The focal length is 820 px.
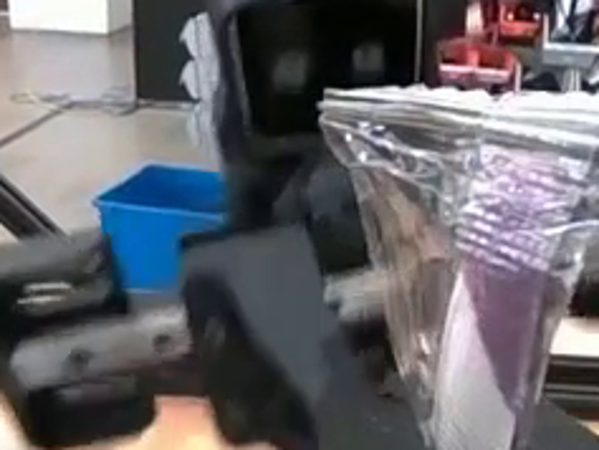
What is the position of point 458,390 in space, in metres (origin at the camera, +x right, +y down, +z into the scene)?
(0.017, 0.017, 0.082)

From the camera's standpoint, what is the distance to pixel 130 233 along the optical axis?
223.0cm

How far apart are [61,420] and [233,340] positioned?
6.1cm

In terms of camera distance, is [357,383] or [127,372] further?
[127,372]

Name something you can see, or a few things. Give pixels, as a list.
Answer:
- clear wrapper (489, 238)

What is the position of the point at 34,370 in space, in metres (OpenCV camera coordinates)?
(-0.062, 0.035, 0.197)

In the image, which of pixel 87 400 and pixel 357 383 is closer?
pixel 357 383

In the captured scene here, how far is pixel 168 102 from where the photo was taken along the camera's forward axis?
4.47 m

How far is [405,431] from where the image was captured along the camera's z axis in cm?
8.4

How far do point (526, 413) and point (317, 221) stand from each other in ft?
0.41

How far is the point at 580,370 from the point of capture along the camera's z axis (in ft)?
2.19

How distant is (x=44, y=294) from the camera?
0.20 m

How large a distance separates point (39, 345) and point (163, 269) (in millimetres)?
2052

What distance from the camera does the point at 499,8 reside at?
2.10m

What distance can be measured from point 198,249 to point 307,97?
0.04 meters

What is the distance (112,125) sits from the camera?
4.36 metres

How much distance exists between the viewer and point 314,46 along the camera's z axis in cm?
19.0
